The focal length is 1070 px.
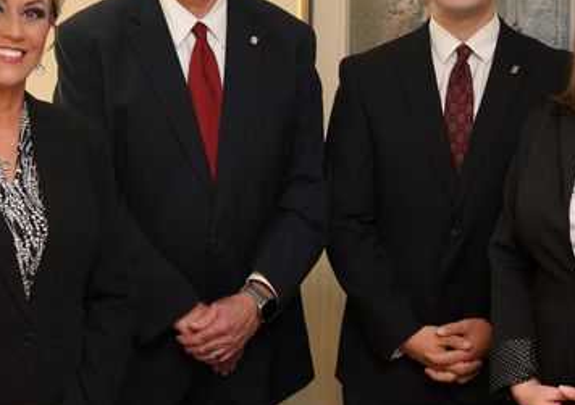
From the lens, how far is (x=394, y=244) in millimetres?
2661

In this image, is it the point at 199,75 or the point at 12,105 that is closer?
the point at 12,105

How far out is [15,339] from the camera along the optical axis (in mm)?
2079

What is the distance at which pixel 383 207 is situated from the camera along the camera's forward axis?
269 centimetres

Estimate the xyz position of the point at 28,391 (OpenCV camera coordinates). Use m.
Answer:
(-0.50, 0.36, 2.09)

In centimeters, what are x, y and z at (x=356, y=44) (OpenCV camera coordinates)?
(22, -50, 336)

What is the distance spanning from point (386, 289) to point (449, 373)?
248mm

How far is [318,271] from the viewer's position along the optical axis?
352 cm

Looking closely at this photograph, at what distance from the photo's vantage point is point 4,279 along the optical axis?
205 cm

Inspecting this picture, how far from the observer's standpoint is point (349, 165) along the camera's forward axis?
269 centimetres

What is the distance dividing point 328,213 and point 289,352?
0.37 m

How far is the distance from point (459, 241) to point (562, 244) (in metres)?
0.41

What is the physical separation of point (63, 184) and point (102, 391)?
43 cm

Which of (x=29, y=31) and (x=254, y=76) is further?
(x=254, y=76)

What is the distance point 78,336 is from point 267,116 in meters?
0.76

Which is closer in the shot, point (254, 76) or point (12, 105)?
point (12, 105)

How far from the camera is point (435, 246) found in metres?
2.61

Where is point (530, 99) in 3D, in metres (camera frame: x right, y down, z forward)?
(0.60, -0.25, 2.60)

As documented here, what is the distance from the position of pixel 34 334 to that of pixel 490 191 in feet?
3.68

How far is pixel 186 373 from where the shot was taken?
2604mm

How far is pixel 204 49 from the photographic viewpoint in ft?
8.72
